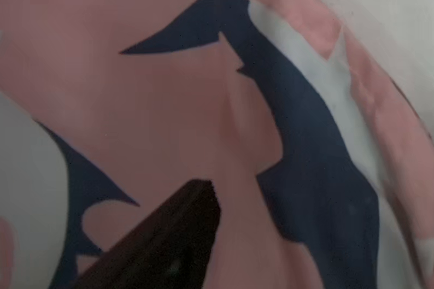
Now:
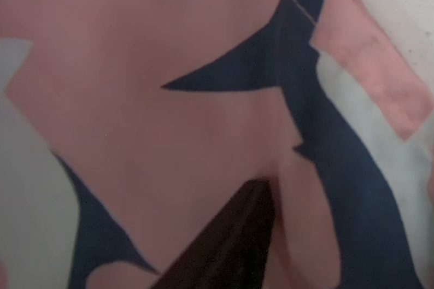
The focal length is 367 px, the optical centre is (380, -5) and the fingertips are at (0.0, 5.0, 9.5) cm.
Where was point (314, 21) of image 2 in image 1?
out of view
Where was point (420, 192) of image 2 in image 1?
[344, 95]
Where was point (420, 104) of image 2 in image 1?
[332, 28]
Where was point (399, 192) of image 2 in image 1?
[328, 96]
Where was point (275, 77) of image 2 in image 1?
[217, 26]
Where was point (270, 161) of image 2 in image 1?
[222, 95]
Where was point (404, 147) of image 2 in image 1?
[327, 64]
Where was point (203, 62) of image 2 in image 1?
[157, 28]
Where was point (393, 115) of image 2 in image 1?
[314, 40]
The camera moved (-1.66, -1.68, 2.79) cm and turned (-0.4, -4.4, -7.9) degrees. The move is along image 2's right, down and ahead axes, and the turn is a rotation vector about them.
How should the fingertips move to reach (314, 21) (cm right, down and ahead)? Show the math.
In image 1: out of view, so can't triangulate
Depth ~ 9.0 cm
Right of the camera = (x - centre x) * depth / focal length = (314 - 380) * 9.0 / 367 = -1.6 cm
Down from the camera = (y - centre y) * depth / focal length = (21 - (-5)) * 9.0 / 367 = 0.6 cm
From the fingertips = (right, down, depth) - fingertips = (-1.6, 0.6, 9.0) - (0.0, 5.0, 9.5) = (-1.6, -4.4, -0.5) cm
If I closed now, would that point be between the fingertips? no
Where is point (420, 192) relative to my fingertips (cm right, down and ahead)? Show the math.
In image 1: (344, 95)
Lens distortion: small
Corrected for the turn = (344, 95) rotated by (0.4, 4.4, 7.9) degrees = (359, 88)
Disparity in y = 88 - 192 = -104 px
Pixels from centre = 88 - (-5) = 93 px
Depth = (focal length * move down - pixels from centre * move ahead) / disparity = (367 * (-1.68) - 93 * 2.79) / (-104) = (-616.56 - 259.47) / (-104) = -876.03 / (-104) = 8.4 cm
Right of the camera ~ 0.9 cm
Down from the camera ~ 4.2 cm
From the fingertips = (right, down, depth) - fingertips = (0.9, 4.2, 8.4) - (0.0, 5.0, 9.5) = (0.9, -0.8, -1.1) cm
If I closed now, would that point be between the fingertips? maybe
